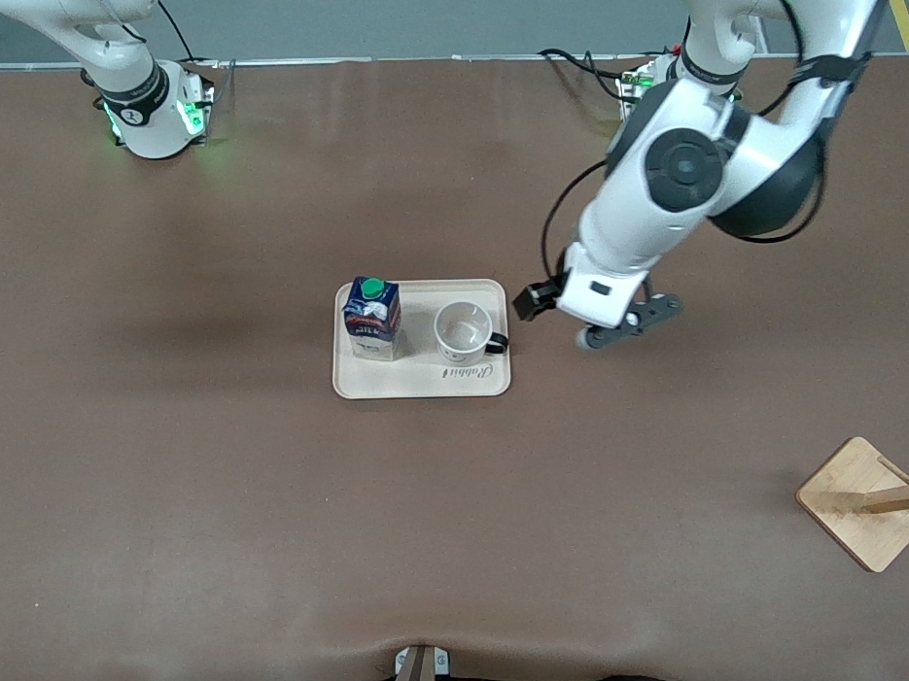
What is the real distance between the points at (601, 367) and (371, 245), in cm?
47.4
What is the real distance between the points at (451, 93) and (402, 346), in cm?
56.1
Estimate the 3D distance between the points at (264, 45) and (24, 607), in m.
2.10
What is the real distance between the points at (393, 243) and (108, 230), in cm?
55.0
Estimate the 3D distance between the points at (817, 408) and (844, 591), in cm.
29.0
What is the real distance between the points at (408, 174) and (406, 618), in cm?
79.7
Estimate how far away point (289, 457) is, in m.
1.07
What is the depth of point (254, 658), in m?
0.97
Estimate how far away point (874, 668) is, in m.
0.94
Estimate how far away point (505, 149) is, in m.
1.27
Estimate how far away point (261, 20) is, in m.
2.47
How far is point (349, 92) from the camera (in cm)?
131.9
